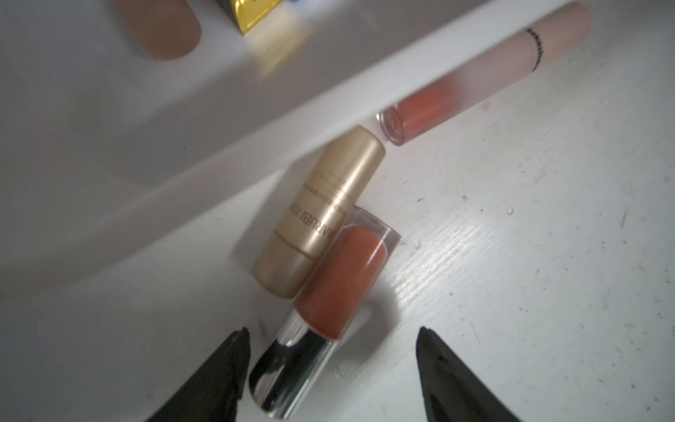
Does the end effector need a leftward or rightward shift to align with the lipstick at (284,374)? Left.
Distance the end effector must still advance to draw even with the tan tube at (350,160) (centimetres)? 2.3 centimetres.
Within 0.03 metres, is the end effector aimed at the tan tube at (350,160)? No.
